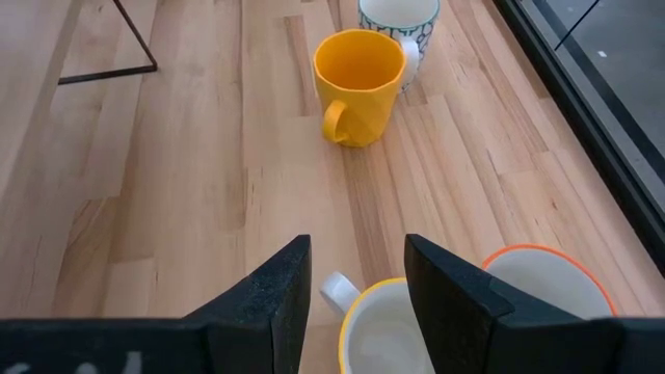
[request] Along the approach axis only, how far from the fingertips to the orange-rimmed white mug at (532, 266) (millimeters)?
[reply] 98 millimeters
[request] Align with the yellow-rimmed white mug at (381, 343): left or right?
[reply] right
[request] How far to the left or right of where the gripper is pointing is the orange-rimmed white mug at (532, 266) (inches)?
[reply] right 4.9 inches
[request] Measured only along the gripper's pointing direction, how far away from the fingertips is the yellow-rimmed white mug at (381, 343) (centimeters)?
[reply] 10.0 centimeters
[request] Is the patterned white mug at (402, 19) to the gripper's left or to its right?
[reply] right
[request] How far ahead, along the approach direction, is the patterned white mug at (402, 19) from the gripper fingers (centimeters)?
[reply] 28.9 centimeters
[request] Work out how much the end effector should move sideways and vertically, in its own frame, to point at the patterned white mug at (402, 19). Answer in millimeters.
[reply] right 60 millimeters and up 98 millimeters
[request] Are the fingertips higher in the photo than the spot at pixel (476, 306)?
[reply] yes
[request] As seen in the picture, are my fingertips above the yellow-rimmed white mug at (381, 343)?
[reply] yes
